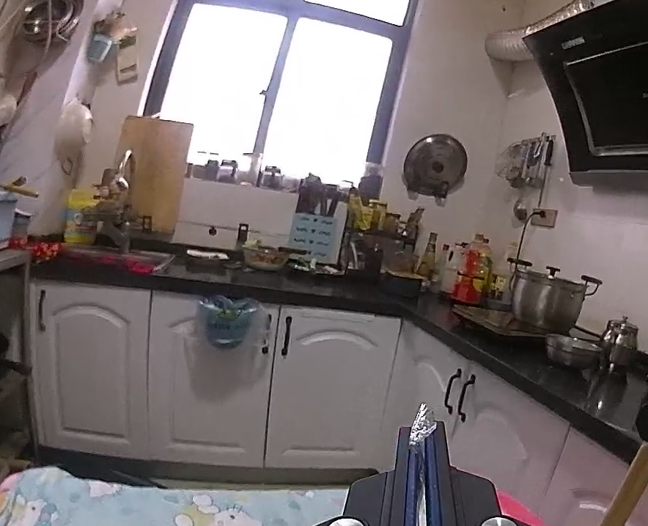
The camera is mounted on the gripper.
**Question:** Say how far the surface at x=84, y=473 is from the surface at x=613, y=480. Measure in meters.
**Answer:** 1.53 m

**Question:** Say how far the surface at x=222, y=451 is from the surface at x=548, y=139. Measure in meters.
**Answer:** 1.73 m

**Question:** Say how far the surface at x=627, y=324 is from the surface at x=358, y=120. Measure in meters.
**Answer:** 1.49 m

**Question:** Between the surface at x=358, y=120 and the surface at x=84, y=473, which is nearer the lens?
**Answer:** the surface at x=84, y=473

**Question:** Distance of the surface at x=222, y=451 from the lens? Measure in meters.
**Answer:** 1.41 m

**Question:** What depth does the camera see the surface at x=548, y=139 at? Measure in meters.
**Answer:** 1.67 m

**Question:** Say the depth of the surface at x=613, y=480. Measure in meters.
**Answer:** 0.55 m

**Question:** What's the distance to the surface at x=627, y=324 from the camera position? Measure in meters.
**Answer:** 0.92 m

